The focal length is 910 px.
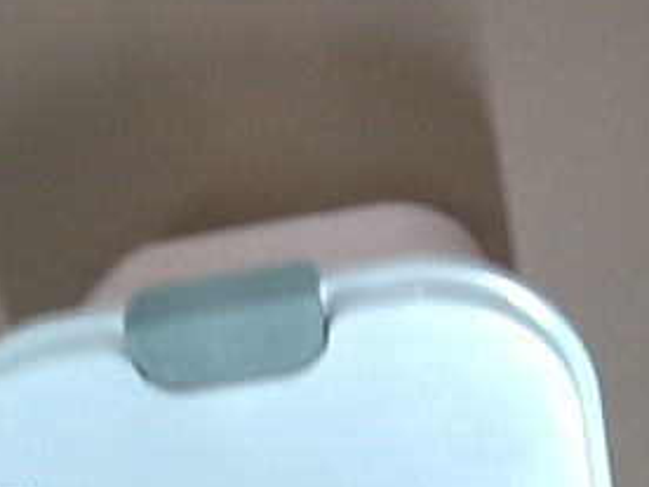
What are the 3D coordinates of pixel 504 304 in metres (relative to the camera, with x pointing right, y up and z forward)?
(0.059, -0.020, 0.298)

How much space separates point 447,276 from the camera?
300mm

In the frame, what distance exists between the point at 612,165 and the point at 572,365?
6.24 inches

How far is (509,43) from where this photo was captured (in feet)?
1.355

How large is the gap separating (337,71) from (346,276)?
5.95 inches

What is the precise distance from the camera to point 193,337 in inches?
11.71

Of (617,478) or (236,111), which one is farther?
(617,478)

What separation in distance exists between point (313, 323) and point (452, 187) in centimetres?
16.8

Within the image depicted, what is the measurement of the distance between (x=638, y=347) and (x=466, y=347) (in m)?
0.206

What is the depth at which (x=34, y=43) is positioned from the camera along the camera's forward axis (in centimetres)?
42.0

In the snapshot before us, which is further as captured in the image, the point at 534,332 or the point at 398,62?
the point at 398,62

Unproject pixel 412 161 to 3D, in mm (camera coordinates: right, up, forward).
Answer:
(43, 40, 435)

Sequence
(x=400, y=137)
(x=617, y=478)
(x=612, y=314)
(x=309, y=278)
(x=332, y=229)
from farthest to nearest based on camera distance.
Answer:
(x=617, y=478) > (x=612, y=314) > (x=400, y=137) > (x=332, y=229) > (x=309, y=278)

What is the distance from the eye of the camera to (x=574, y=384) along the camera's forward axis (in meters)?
0.305

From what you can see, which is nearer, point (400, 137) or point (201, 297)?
point (201, 297)

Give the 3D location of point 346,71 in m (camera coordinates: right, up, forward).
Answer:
(0.011, 0.080, 0.421)

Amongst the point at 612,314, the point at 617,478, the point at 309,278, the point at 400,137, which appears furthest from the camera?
the point at 617,478

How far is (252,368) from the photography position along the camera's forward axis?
30.2 centimetres

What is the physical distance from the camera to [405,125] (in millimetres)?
429

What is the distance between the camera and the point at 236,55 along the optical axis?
1.377 feet

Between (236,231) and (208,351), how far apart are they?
14.1cm

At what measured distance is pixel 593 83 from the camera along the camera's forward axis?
1.373 feet

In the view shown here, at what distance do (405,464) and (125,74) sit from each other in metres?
0.223
